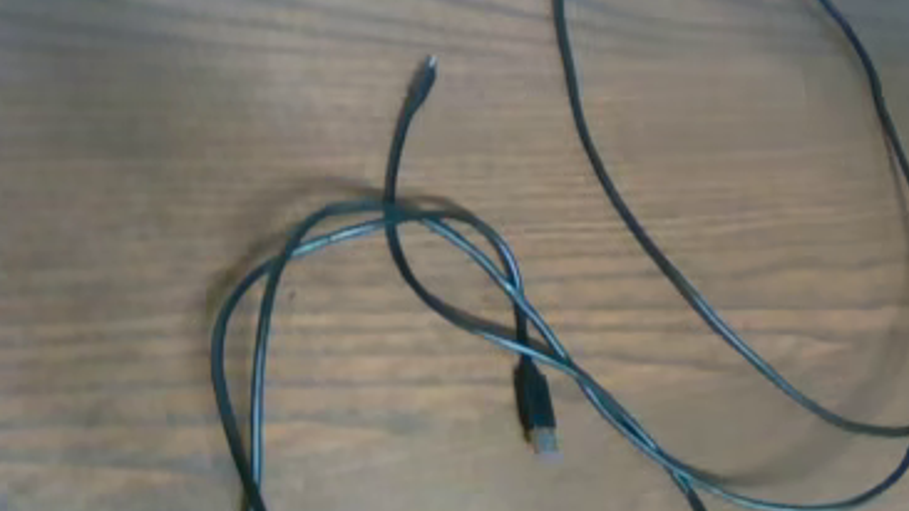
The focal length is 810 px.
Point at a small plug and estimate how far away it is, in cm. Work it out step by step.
Pixel: (537, 413)
Edges: (526, 357), (544, 457)
Apparent span = sqrt((544 - 526)**2 + (457 - 357)**2) = 102 px
Real span ~ 4.9 cm
Depth = focal length * real span / apparent span = 810 * 4.9 / 102 = 38.9 cm
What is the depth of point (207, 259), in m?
0.353
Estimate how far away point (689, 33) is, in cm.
49.4
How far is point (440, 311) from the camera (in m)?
0.387
